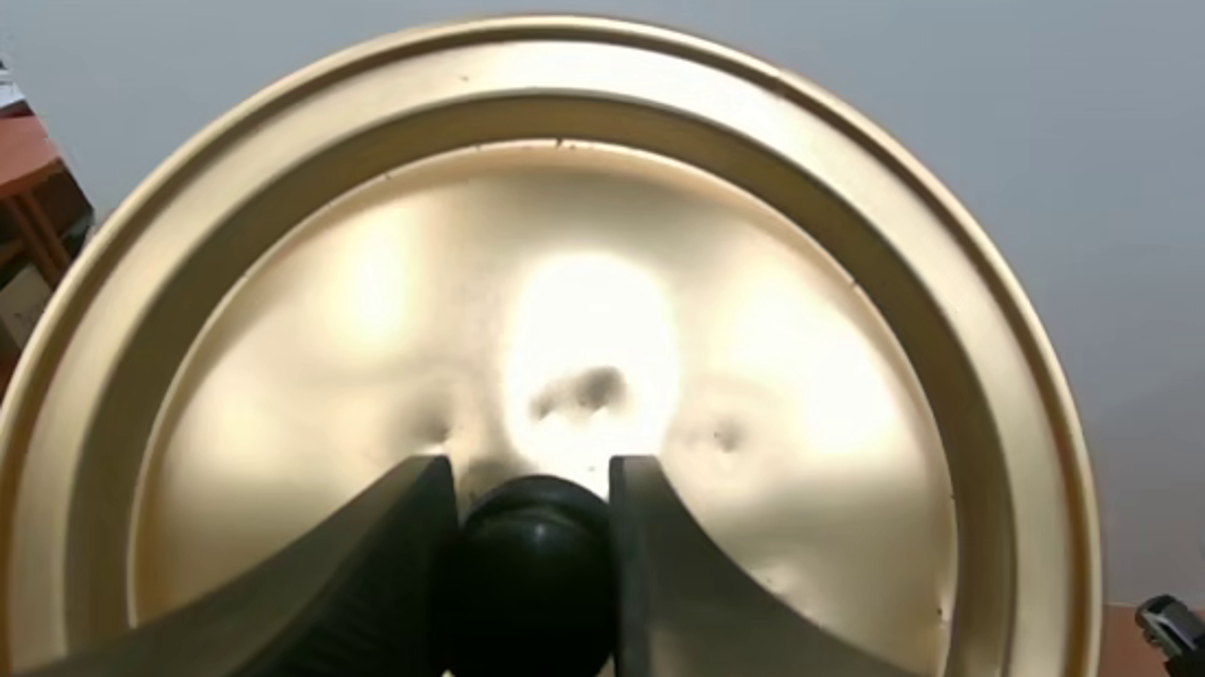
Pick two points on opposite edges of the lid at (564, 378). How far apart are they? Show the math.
Physical size ≈ 17.1 cm
Opposite edges: (43, 320), (1081, 437)
Size in pixels = √((1081 - 43)² + (437 - 320)²) = 1045 px
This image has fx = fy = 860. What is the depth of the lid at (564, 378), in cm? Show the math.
Depth = focal length × physical size / size in pixels = 860 × 17.1 / 1045 = 14.1 cm
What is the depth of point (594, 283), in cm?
15.1
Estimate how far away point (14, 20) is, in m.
0.46
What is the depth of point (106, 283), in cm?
14.4
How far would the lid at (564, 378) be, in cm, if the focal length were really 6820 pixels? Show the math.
Depth = focal length × physical size / size in pixels = 6820 × 17.1 / 1045 = 111.6 cm
